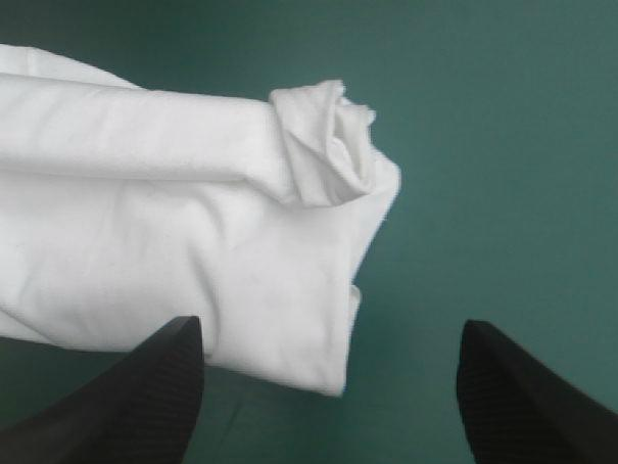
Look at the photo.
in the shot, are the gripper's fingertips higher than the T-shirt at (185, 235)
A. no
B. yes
A
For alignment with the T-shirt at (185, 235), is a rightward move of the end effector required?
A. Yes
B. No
B
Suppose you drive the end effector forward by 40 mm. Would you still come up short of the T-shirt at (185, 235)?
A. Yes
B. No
A
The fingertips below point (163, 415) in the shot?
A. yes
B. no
B
